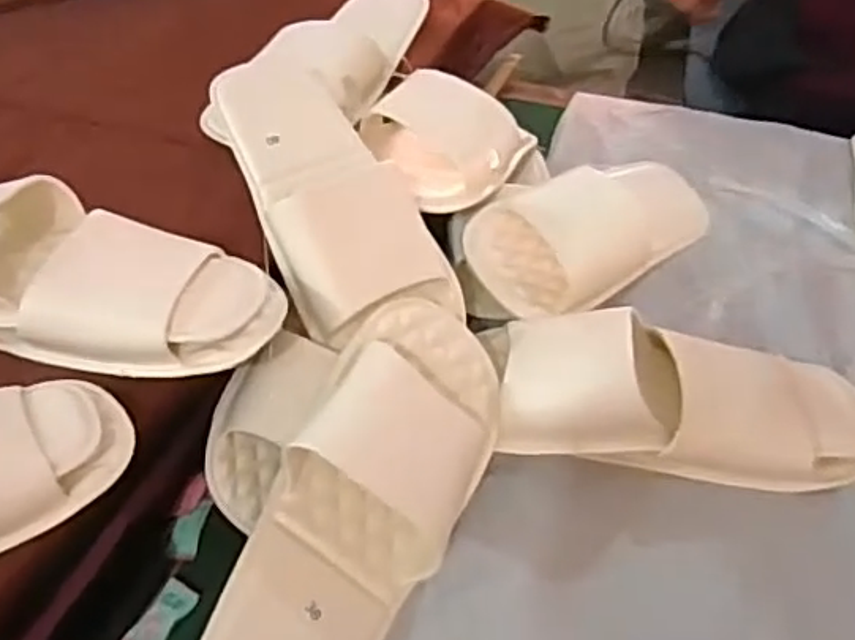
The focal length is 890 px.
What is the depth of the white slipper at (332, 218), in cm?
62.8
